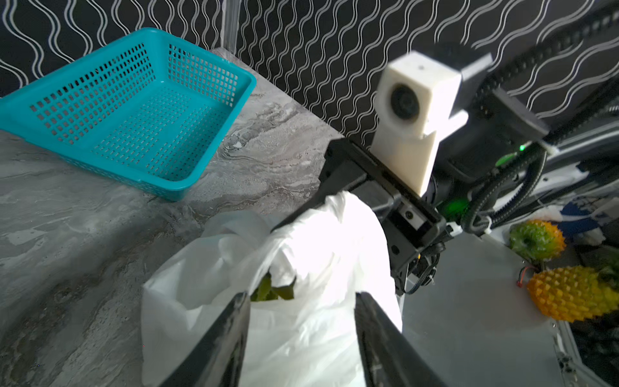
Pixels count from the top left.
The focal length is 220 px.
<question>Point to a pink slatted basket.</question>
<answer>not in this picture</answer>
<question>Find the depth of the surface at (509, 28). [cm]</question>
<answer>approx. 43.8 cm</answer>
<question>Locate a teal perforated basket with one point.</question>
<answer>(133, 36)</answer>
